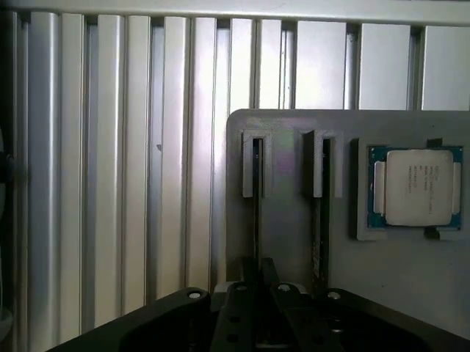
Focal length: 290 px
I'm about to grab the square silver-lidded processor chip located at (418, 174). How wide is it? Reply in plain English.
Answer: The breadth of the square silver-lidded processor chip located at (418, 174) is about 3.7 cm.
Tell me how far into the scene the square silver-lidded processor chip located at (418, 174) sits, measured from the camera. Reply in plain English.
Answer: The square silver-lidded processor chip located at (418, 174) lies at roughly 15.7 cm from the camera.
